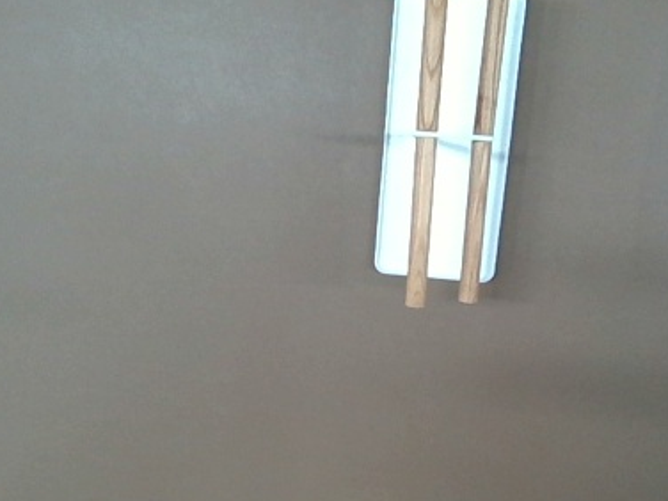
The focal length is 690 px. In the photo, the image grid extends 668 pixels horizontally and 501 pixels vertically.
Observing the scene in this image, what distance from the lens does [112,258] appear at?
657 mm

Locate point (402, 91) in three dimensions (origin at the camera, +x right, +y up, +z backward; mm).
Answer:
(59, 132, -594)

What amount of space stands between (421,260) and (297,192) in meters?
0.18

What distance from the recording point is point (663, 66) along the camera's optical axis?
1.846ft

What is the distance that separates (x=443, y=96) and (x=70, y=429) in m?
0.48

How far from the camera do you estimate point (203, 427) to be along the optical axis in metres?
0.67

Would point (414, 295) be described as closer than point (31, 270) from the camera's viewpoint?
Yes

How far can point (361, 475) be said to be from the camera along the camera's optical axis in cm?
65.0

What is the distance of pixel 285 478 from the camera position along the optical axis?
662mm

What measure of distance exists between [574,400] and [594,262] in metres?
0.13

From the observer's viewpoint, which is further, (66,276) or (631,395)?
(66,276)

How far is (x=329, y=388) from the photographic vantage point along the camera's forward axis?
2.111 ft

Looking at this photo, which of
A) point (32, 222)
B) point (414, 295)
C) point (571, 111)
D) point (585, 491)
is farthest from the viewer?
point (32, 222)

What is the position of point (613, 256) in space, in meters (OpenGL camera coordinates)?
(0.244, -0.005, -0.588)

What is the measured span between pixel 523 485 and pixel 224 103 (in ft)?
1.46

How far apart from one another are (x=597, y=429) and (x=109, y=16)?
568 mm

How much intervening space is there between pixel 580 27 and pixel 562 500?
16.63 inches

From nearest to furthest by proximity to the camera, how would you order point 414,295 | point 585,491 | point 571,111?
point 414,295 < point 571,111 < point 585,491

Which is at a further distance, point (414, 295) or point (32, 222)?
point (32, 222)

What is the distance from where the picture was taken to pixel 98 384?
0.68m

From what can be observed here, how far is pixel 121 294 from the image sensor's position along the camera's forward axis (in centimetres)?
66.1

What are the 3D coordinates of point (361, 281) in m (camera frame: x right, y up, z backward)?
(0.026, -0.029, -0.625)

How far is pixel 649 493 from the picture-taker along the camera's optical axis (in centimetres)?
60.9
